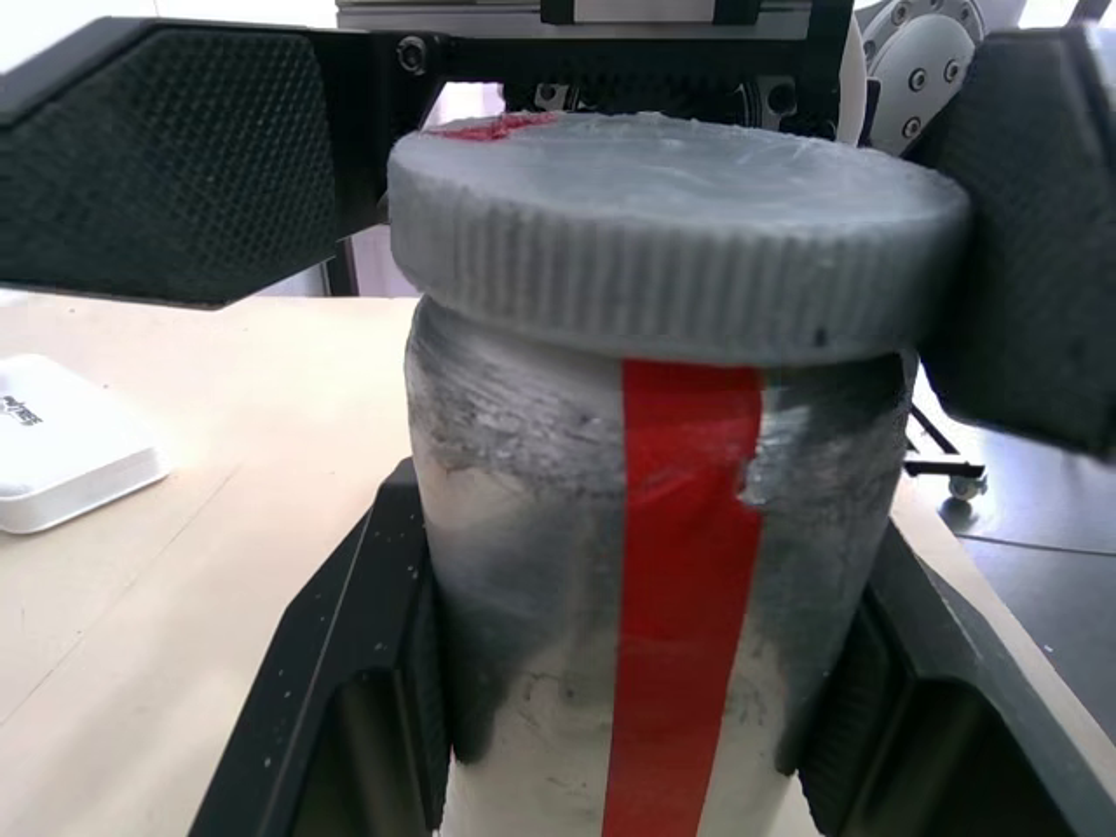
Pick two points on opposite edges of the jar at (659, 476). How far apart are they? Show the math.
Physical size: about 4.2 cm
Edges: (417, 476), (897, 476)
Size in pixels = 897 - 417 = 480 px
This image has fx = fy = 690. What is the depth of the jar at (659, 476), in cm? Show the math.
Distance = focal length * physical size / size in pixels = 690 * 4.2 / 480 = 6.0 cm
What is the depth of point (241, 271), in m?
0.07
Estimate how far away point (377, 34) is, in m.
0.08
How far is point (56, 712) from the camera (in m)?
0.24
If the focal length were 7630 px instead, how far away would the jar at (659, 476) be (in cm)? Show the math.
Distance = focal length * physical size / size in pixels = 7630 * 4.2 / 480 = 66.8 cm
